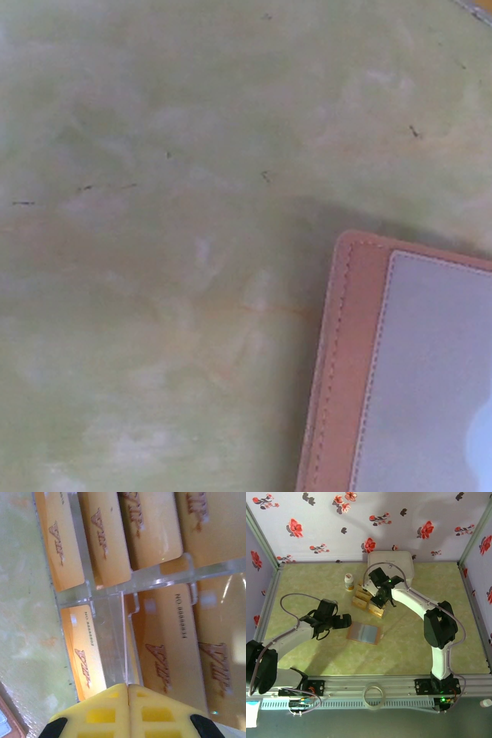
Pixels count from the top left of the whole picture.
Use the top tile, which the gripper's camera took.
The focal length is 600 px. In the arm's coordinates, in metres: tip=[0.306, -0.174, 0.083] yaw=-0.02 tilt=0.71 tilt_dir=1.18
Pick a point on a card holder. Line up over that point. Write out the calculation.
Card holder: at (448, 411)
Spot straight below the gripper: (148, 341)
Gap right in the picture ≈ 0.087 m
Gap up in the picture ≈ -0.020 m
Picture right, in the arm's axes = (cos(yaw), sin(yaw)) = (cos(-0.02), sin(-0.02)) = (1.000, -0.020)
Picture up, in the arm's axes = (-sin(yaw), cos(yaw)) = (0.020, 1.000)
Move = gap right × picture right + gap up × picture up = 0.087 × (1.000, -0.020) + (-0.020) × (0.020, 1.000) = (0.087, -0.022) m
Target = tip + move = (0.306, -0.174) + (0.087, -0.022) = (0.393, -0.196) m
Length of the move = √(0.087² + (-0.022)²) = 0.090 m
Lined up to begin with (within 0.02 m)? 0.090 ≥ 0.02, so no
